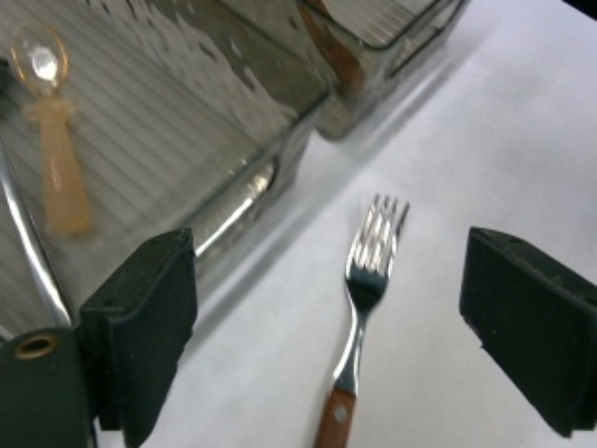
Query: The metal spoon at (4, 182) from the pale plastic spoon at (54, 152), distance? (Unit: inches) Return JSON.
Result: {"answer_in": 1.2}
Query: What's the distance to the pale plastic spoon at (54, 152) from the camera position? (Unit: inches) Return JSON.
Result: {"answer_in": 8.3}
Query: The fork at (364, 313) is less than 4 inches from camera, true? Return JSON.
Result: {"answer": false}
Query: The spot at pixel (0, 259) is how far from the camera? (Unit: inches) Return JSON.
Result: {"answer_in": 7.7}
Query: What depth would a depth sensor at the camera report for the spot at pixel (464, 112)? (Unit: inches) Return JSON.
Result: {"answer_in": 11.6}
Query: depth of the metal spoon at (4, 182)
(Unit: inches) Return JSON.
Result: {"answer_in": 8.3}
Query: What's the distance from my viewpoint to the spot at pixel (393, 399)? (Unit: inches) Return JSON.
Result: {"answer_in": 8.0}
